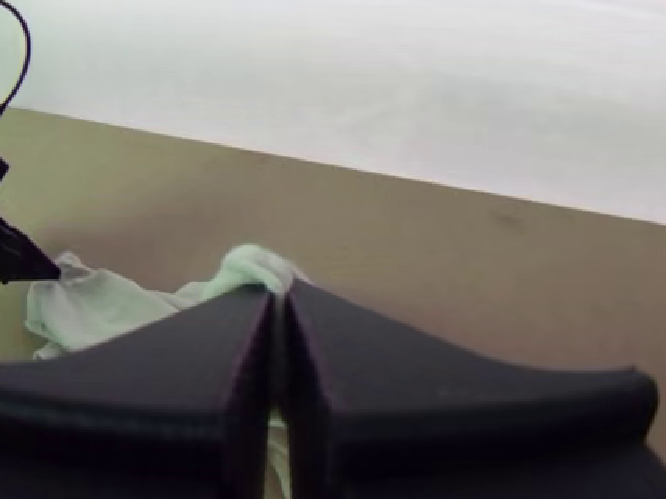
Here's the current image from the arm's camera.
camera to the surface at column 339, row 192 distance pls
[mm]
589mm
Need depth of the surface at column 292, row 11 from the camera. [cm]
53.1cm
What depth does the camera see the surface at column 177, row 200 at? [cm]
58.5cm
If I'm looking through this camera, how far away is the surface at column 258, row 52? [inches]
22.8in
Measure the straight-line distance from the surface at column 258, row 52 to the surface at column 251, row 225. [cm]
20.1cm
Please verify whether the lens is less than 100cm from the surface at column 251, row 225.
Yes
